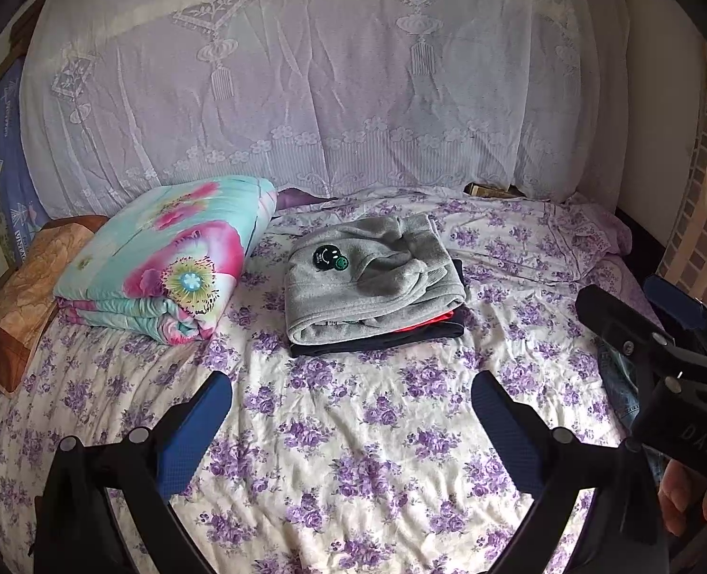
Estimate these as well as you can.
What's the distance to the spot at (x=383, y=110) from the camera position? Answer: 0.550m.
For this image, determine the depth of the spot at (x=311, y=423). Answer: 0.335m.
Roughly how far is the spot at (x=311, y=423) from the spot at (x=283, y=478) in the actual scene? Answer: 0.082m.
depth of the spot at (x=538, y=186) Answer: 0.609m.
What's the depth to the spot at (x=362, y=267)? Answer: 0.392m.
